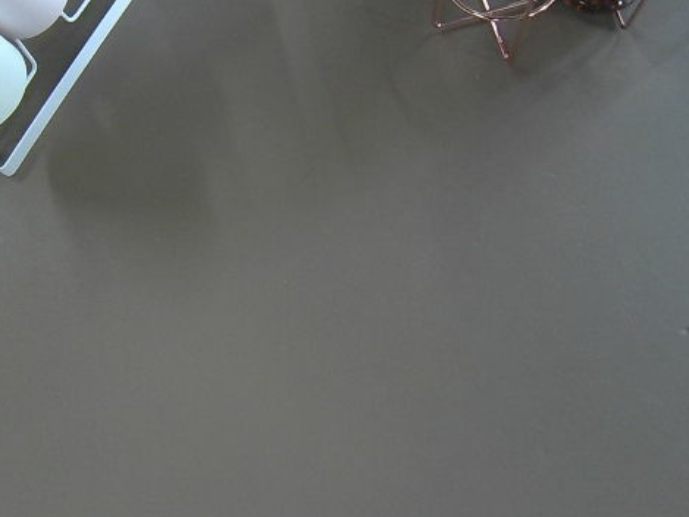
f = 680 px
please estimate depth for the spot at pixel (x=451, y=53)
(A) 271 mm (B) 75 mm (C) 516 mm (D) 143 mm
(C)
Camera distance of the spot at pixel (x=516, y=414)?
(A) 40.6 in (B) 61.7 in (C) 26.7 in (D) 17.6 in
(D)
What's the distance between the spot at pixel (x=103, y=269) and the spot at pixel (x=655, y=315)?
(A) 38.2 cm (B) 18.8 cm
(A)
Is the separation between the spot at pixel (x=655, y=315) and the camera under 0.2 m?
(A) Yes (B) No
(B)
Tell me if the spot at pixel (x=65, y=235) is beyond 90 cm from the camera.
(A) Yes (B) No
(B)
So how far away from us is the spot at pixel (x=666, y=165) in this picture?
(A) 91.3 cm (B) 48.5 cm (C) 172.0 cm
(B)
